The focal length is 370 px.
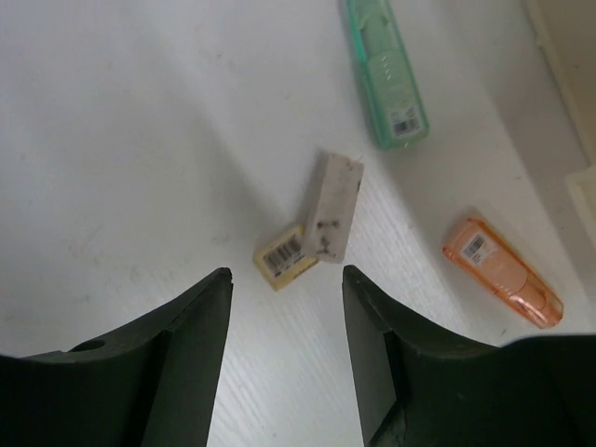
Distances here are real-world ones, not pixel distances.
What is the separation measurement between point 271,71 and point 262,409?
0.627ft

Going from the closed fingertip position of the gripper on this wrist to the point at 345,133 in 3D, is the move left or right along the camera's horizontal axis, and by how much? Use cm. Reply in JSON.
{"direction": "right", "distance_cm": 3.0}

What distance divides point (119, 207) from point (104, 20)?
0.308 ft

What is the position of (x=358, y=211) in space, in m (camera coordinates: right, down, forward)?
(0.032, -0.008, 0.205)

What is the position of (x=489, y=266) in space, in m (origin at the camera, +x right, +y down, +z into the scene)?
(0.105, 0.022, 0.202)

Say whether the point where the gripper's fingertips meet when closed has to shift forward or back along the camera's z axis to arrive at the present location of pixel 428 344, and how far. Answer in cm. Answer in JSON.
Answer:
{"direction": "back", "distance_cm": 7.8}

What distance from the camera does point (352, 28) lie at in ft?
0.62

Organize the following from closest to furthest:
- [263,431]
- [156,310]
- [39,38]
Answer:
[156,310], [39,38], [263,431]

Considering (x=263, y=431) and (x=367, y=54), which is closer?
(x=367, y=54)

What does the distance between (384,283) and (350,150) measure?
78mm

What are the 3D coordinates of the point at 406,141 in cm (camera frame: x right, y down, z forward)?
(5.5, -4.4, 19.0)

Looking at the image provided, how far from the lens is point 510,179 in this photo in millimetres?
210

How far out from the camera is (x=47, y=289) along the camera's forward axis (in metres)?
0.20

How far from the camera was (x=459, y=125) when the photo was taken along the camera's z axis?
20.3 centimetres

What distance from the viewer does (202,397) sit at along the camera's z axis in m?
0.10

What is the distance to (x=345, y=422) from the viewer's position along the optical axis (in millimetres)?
222

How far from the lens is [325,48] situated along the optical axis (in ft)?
0.63

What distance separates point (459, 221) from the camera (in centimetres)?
21.0

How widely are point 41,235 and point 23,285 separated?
30 millimetres

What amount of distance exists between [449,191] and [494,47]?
81 millimetres

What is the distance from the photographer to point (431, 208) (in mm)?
208

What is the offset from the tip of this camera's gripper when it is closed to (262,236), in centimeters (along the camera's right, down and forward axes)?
(-1.5, -1.4, 5.3)

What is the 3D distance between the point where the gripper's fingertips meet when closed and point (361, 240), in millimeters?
71

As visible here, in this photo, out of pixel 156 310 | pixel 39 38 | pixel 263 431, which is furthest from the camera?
pixel 263 431

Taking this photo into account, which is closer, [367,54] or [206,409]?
[206,409]

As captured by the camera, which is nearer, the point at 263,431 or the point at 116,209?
the point at 116,209

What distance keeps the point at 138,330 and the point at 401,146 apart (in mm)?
156
